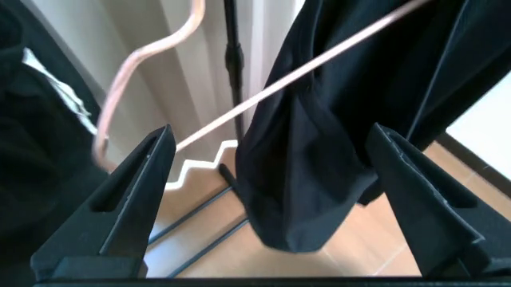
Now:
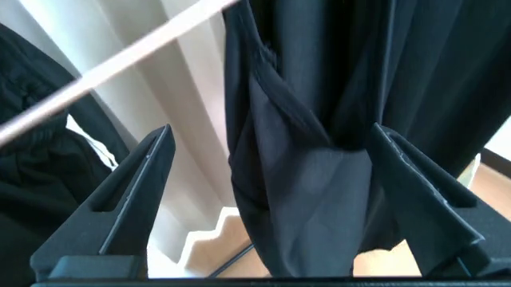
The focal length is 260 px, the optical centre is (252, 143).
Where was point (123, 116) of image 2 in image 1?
[81, 54]
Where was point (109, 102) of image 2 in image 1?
[64, 35]
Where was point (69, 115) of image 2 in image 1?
[25, 49]
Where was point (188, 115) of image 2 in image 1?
[156, 60]
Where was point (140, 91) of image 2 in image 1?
[102, 26]
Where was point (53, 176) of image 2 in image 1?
[12, 120]
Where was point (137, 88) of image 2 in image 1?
[99, 22]
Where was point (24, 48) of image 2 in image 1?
out of view
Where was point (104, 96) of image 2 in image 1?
[57, 26]
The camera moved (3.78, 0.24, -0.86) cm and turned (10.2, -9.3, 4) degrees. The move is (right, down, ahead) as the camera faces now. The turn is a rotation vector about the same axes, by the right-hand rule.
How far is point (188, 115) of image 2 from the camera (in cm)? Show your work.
In image 1: (156, 60)
Lens distortion: small
Without the rotation = (156, 60) rotated by (-10.2, 9.3, -4) degrees = (201, 116)
Parallax in x = 201 - 188 = 13 px
Pixels from centre = 201 - 252 = -51 px
Depth = (focal length * move right - pixels from centre * move ahead) / parallax = (260 * 3.78 - (-51) * (-0.86)) / 13 = (982.8 - 43.86) / 13 = 938.94 / 13 = 72.2 cm
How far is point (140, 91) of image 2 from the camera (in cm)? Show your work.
In image 1: (102, 26)
Lens distortion: small
Without the rotation = (102, 26) rotated by (-10.2, 9.3, -4) degrees = (155, 92)
Parallax in x = 155 - 140 = 15 px
Pixels from centre = 155 - 252 = -97 px
Depth = (focal length * move right - pixels from centre * move ahead) / parallax = (260 * 3.78 - (-97) * (-0.86)) / 15 = (982.8 - 83.42) / 15 = 899.38 / 15 = 60.0 cm
